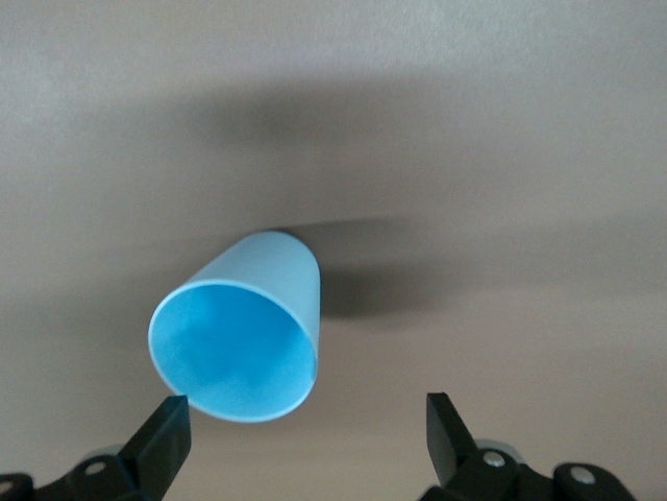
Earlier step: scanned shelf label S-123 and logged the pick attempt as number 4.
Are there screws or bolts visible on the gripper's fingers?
Yes, there are.
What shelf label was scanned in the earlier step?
S-123
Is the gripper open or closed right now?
It's open.
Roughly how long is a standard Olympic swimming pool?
50 metres
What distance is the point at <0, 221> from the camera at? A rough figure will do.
26 cm from the camera.
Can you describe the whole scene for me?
A light blue cup rests on a plain greyish-beige surface, with its open end facing the camera. Soft, dark shadows spread out behind it and to its right. Two black gripper fingers reach in from the bottom corners of the view.
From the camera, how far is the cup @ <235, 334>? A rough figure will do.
That's 23 cm.
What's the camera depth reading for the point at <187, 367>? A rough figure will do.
Somewhere near 20 cm.
